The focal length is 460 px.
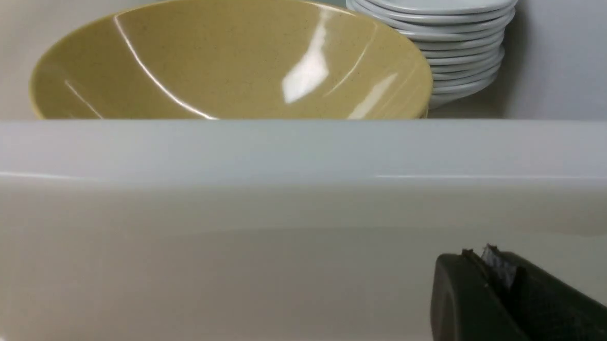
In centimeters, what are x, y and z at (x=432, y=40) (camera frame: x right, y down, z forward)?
(9.7, -9.8, 35.4)

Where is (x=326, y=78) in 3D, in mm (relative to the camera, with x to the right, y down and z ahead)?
(17, -68, 342)

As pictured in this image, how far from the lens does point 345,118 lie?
0.32 meters

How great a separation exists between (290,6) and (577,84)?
0.21 meters

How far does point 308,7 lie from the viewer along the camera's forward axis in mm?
354

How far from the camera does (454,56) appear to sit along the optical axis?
0.36 metres

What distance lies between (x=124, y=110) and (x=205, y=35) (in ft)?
0.29

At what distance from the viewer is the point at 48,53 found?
0.862 ft

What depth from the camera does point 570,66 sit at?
32.9cm

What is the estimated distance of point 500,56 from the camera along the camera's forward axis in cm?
39.4

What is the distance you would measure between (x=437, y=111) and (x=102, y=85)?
278 mm

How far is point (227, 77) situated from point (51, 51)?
0.12 m

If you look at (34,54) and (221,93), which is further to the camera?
(221,93)

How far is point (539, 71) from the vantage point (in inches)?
14.33

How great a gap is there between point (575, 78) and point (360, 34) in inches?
5.96

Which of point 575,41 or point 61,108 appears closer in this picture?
point 61,108

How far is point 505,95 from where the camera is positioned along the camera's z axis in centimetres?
41.0

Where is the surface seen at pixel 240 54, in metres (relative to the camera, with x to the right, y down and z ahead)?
(-0.049, -0.090, 0.357)

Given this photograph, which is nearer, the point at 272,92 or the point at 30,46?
the point at 30,46

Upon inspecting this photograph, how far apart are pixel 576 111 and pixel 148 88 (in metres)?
0.30

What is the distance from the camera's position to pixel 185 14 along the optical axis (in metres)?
0.34
